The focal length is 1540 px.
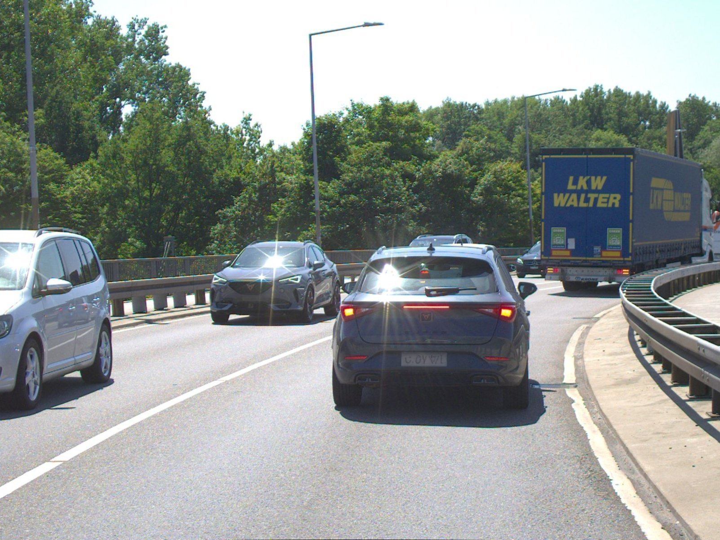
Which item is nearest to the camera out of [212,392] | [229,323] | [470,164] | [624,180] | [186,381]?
[212,392]

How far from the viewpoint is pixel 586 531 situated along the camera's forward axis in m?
8.05

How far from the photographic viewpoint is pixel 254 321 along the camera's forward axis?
91.5ft

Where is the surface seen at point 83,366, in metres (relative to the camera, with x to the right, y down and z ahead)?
(-2.70, 0.94, 15.00)

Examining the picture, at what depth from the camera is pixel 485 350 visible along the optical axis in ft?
40.8

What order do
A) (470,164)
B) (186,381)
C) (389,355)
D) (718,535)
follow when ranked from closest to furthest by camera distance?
1. (718,535)
2. (389,355)
3. (186,381)
4. (470,164)

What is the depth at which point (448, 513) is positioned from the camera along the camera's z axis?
8.61 meters

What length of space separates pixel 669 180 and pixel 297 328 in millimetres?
21775

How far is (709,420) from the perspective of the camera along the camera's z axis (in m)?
11.8

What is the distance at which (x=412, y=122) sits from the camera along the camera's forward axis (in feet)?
257

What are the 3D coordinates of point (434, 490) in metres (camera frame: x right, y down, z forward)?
(0.45, 1.34, 9.41)

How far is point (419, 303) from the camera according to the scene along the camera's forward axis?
12556 millimetres

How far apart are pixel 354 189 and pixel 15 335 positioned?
63681mm

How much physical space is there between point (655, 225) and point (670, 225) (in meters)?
2.44

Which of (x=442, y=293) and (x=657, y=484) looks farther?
(x=442, y=293)

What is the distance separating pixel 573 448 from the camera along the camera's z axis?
11087mm

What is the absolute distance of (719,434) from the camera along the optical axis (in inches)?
432

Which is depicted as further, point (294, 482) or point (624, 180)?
point (624, 180)

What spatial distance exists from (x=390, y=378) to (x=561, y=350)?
8.85 meters

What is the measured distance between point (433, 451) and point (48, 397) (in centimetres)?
434

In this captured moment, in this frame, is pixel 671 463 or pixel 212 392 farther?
pixel 212 392

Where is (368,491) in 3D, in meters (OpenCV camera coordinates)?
(0.05, 1.32, 9.31)

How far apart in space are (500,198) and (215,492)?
67.0 metres
